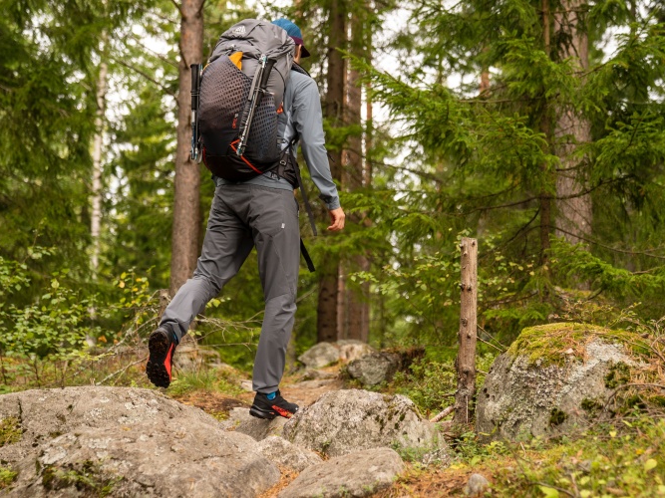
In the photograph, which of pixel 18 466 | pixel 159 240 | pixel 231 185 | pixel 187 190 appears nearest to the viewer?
pixel 18 466

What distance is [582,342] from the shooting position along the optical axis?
436 centimetres

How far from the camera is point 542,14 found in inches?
313

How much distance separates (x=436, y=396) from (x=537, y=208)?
111 inches

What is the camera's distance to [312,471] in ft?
12.2

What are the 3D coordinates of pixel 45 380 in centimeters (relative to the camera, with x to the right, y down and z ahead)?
(-271, 124, 669)

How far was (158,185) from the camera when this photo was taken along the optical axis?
16940mm

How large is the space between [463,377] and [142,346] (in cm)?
351

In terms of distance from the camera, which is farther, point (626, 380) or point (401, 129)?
point (401, 129)

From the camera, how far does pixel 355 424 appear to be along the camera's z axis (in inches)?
174

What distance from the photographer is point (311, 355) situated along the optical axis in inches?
489

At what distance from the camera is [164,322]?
439cm

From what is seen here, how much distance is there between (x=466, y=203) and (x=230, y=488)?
17.6ft

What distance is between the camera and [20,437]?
415cm

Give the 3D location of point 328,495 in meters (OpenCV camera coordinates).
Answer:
(-0.02, 1.15, 3.32)

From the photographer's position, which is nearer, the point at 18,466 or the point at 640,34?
the point at 18,466

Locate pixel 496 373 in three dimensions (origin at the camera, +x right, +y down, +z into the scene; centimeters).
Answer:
(104, 80, 459)

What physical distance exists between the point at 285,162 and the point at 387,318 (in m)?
8.71

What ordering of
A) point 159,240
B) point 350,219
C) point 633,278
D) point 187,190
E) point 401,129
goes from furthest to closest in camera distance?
point 159,240
point 350,219
point 187,190
point 401,129
point 633,278

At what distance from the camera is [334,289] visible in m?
13.4

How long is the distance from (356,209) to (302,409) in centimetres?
364

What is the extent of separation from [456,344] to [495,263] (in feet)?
3.23
